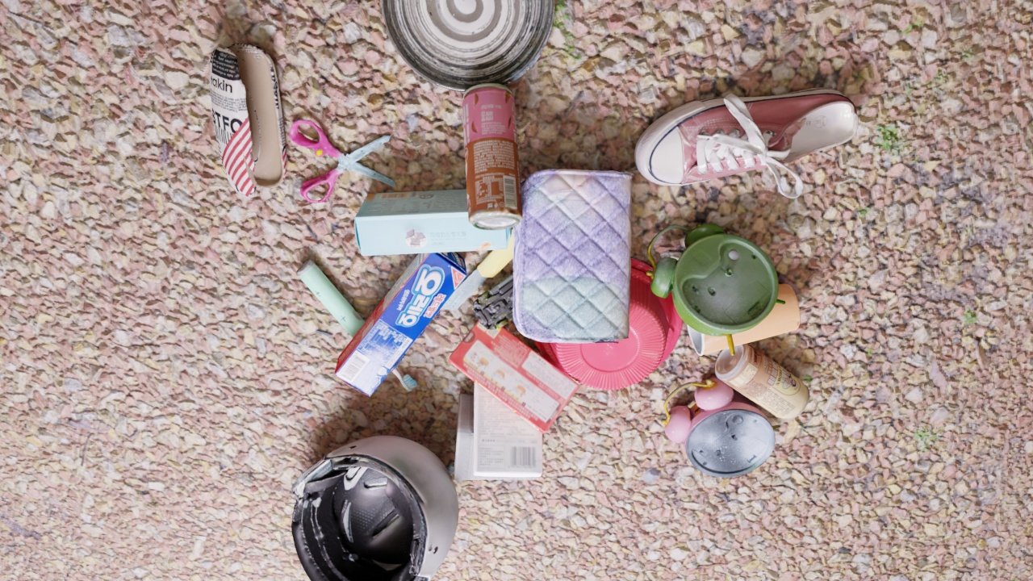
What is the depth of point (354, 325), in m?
0.94
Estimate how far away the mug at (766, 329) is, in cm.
90.9
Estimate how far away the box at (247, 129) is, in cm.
82.3
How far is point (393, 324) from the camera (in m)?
0.88
